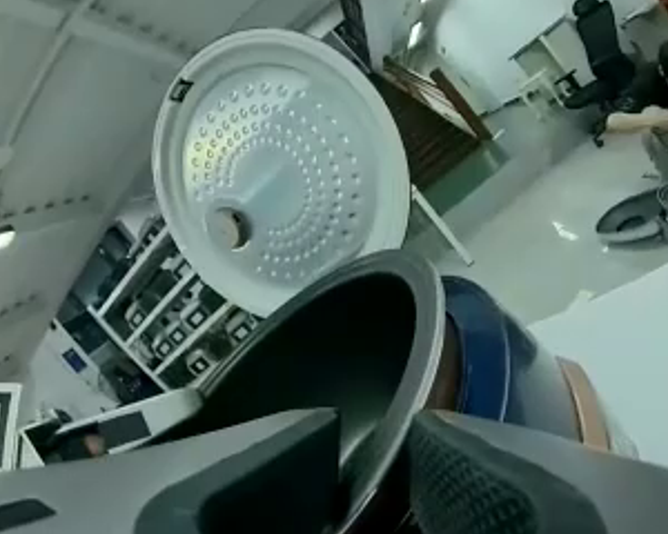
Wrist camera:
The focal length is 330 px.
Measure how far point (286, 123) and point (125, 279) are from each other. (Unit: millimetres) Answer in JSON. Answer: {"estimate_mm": 3502}
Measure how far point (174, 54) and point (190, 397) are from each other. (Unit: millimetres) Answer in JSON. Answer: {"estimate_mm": 2848}
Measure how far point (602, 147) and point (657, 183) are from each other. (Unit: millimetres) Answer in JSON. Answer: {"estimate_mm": 964}
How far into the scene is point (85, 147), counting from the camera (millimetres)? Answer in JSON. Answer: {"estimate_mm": 2585}
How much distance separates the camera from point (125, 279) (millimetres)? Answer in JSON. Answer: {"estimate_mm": 3121}
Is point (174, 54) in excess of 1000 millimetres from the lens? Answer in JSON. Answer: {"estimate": true}
